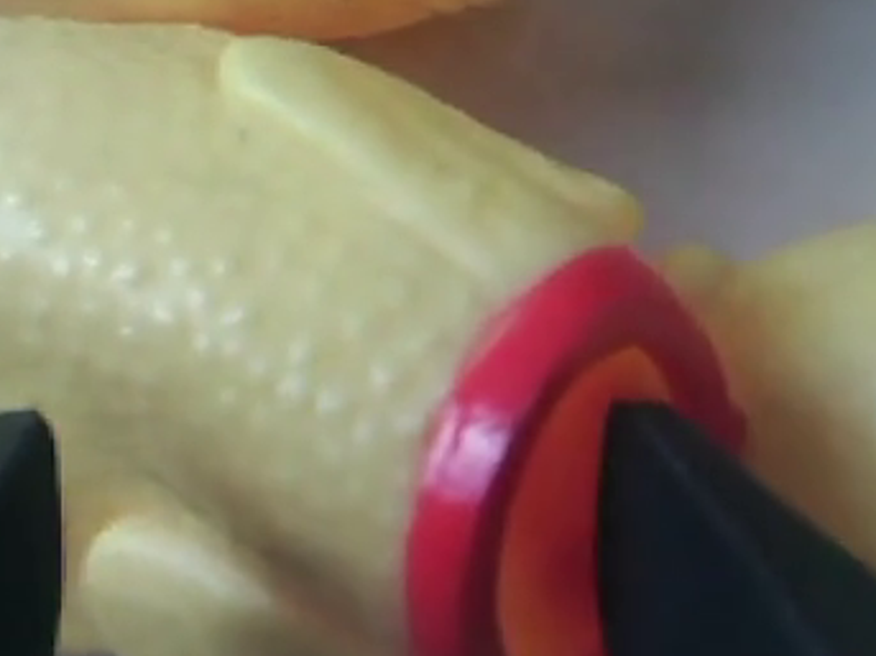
- Forward gap along the approach axis between gripper tips and the rubber chicken @ [323, 330]? A rough figure will do.
- ~10 mm.
- How do I reposition the tool tip sideways and up or down so it's aimed at the rubber chicken @ [323, 330]? A rough figure will do.
- Right: 0 mm / up: 12 mm.
